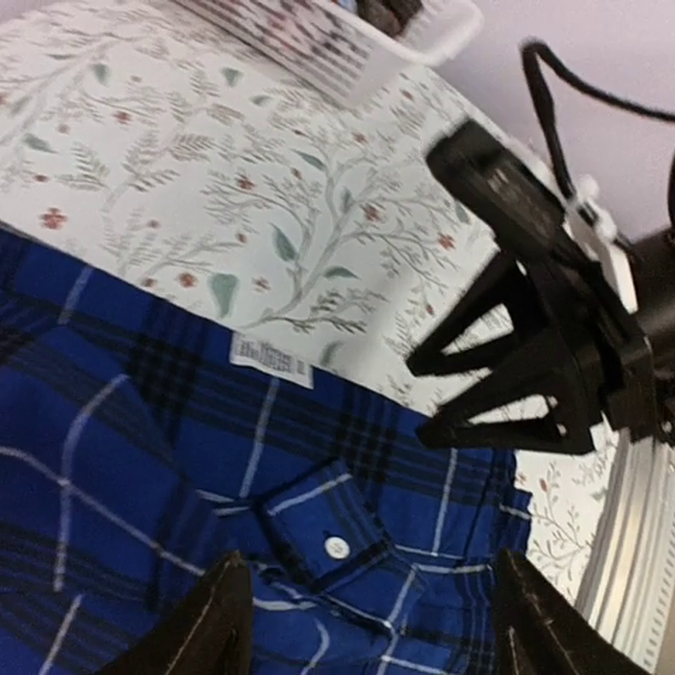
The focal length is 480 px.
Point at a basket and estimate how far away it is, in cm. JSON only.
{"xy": [321, 41], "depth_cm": 36.1}
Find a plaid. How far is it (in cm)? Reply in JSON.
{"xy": [104, 456], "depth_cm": 16.1}
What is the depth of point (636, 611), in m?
0.34
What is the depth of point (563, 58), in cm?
51.5
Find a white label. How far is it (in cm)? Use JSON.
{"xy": [252, 352], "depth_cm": 27.0}
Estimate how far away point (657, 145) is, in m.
0.53
